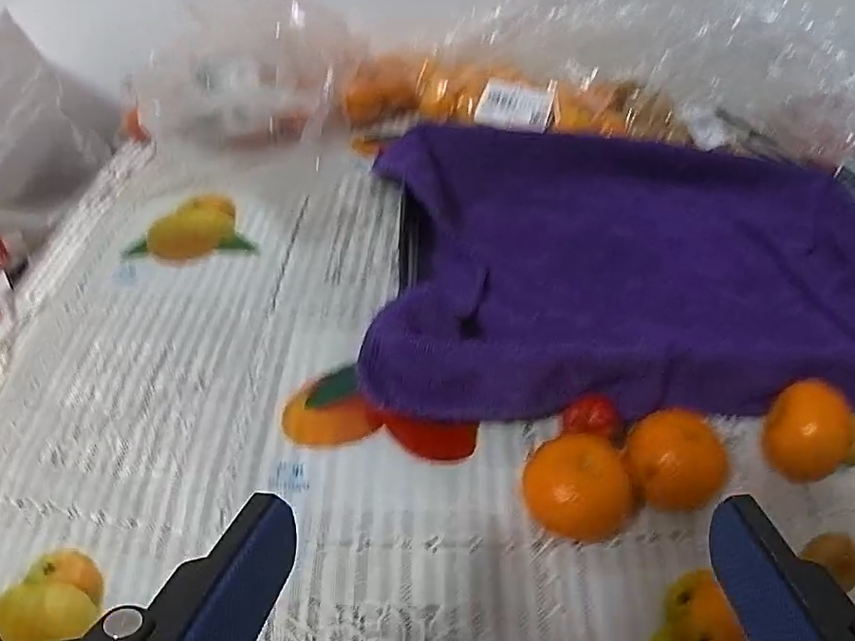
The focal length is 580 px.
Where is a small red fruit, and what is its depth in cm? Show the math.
Position in the image: (591, 413)
Endpoints: (562, 413), (620, 419)
Size in pixels = sqrt((620 - 562)^2 + (419 - 413)^2) = 58 px
Physical size ≈ 2.3 cm
Depth = focal length * physical size / size in pixels = 580 * 2.3 / 58 = 23.0 cm
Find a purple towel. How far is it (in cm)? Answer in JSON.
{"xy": [667, 264], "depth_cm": 33.3}
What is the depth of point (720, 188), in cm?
40.0
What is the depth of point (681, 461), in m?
0.207
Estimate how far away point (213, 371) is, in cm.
24.3
